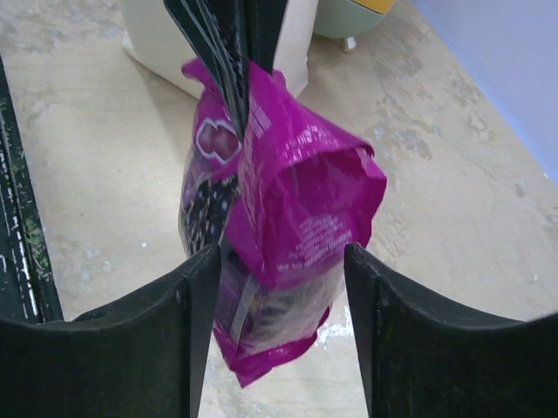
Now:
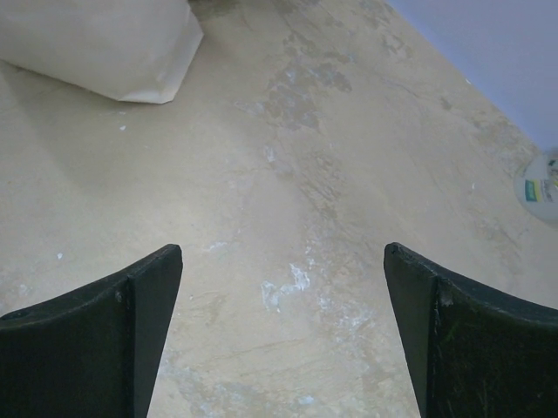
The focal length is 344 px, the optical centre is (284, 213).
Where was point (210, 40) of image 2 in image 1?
[313, 87]
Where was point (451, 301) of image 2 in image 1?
on the gripper
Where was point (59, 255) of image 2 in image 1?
[144, 244]
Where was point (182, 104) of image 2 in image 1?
hidden
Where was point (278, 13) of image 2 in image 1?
[377, 76]
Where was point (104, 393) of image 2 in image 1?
on the gripper
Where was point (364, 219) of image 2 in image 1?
[422, 281]
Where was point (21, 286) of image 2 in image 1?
[106, 263]
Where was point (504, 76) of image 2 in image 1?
out of view
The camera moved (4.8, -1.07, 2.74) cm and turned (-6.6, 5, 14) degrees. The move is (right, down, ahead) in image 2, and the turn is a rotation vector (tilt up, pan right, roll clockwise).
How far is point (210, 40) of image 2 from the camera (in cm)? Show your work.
In image 1: (313, 87)
Lens distortion: small
Corrected for the turn = (313, 87) rotated by (6.6, -5, -14) degrees = (246, 40)
Disparity in x = 246 - 210 = 36 px
Pixels from centre = 246 - 284 = -38 px
Depth = (focal length * move right - pixels from centre * move ahead) / disparity = (344 * 4.8 - (-38) * 2.74) / 36 = (1651.2 - (-104.12)) / 36 = 1755.32 / 36 = 48.8 cm
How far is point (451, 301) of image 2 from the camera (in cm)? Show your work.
In image 1: it moves with the camera, so can't triangulate
Depth by eye ~ 9.0 cm
